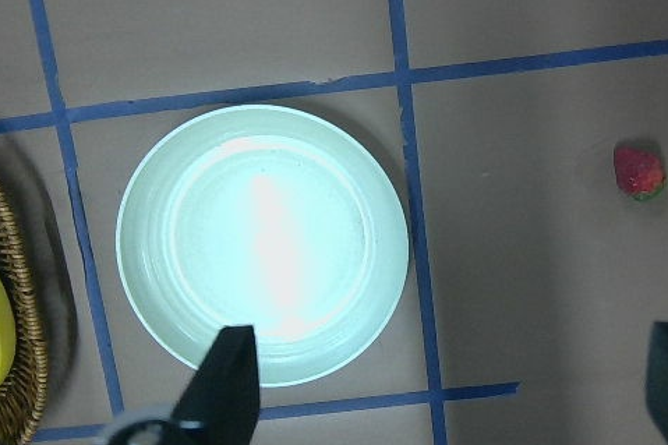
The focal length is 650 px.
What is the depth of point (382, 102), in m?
0.450
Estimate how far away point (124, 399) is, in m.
0.488
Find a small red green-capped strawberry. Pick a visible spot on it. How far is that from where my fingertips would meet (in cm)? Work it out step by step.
Where the fingertips would meet: pixel (451, 344), depth: about 15.9 cm
Small red green-capped strawberry: pixel (639, 170), depth: about 43.0 cm
Ahead = object depth - fingertip depth = 43.0 - 15.9 = 27.1 cm
Right of the fingertips: about 14.3 cm
Down from the fingertips: about -4.8 cm
Distance = sqrt(ahead^2 + right^2 + down^2) = sqrt(27.1^2 + 14.3^2 + (-4.8)^2) = 31.0 cm
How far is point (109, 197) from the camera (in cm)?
46.0
